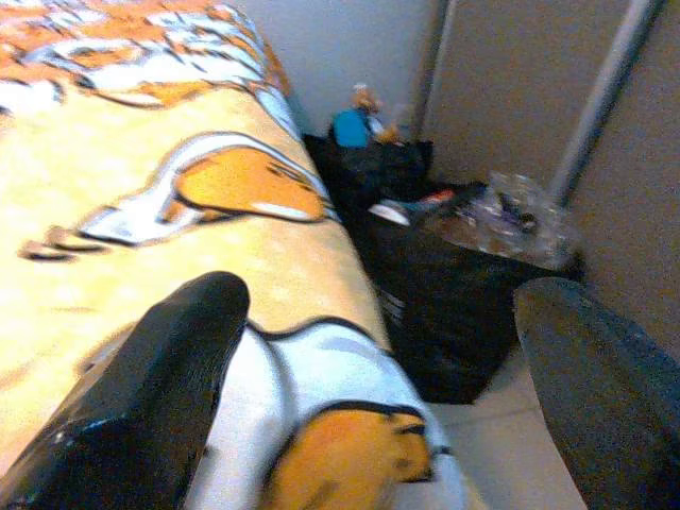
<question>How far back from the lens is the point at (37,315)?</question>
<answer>232 mm.</answer>
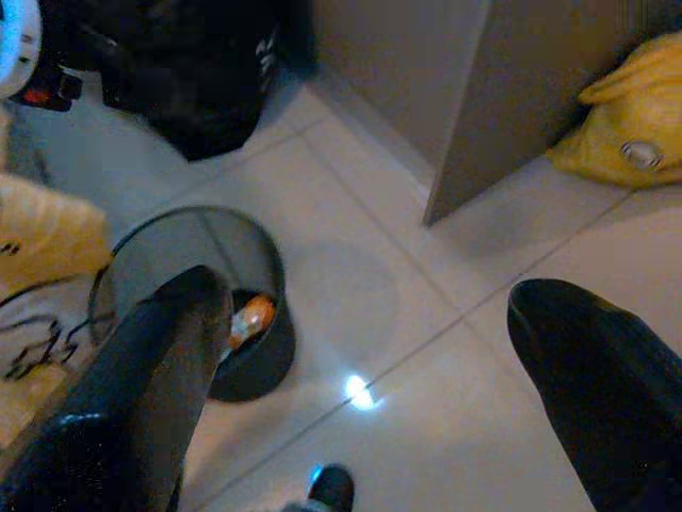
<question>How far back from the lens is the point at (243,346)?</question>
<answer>761 mm.</answer>
